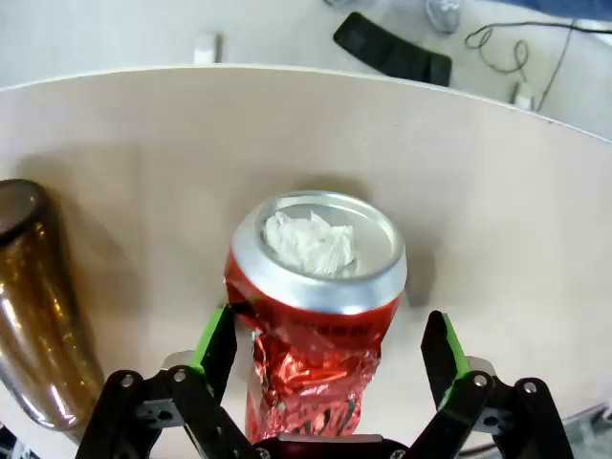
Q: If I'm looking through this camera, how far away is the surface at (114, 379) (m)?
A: 0.092
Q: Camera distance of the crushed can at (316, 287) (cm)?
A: 9.6
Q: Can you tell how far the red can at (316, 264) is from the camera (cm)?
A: 10.1
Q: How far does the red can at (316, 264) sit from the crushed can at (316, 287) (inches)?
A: 0.3
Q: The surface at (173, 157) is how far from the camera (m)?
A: 0.111
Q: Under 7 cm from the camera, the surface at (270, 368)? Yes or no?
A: no
